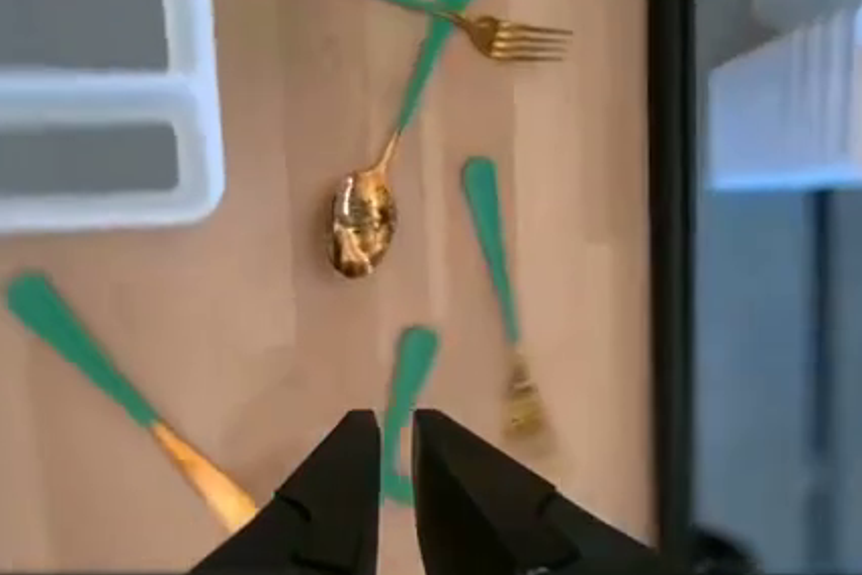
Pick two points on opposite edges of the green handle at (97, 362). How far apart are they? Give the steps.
True span ≈ 10.1 cm
Edge pixels: (14, 279), (157, 422)
Span in the image = √((157 − 14)² + (422 − 279)²) = 202 px
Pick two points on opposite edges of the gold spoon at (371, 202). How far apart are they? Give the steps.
True span ≈ 3.6 cm
Edge pixels: (332, 201), (395, 204)
Span in the image = √((395 − 332)² + (204 − 201)²) = 63 px
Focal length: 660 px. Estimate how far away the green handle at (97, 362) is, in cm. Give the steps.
Depth = focal length × true span / span in the image = 660 × 10.1 / 202 = 33.0 cm
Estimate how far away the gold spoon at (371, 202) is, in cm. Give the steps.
Depth = focal length × true span / span in the image = 660 × 3.6 / 63 = 37.7 cm
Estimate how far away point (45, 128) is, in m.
0.317
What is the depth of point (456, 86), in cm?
38.8
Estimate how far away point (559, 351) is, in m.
0.420
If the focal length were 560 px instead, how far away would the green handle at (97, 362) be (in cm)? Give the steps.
Depth = focal length × true span / span in the image = 560 × 10.1 / 202 = 28.0 cm
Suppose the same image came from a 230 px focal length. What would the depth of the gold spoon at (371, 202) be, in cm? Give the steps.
Depth = focal length × true span / span in the image = 230 × 3.6 / 63 = 13.1 cm
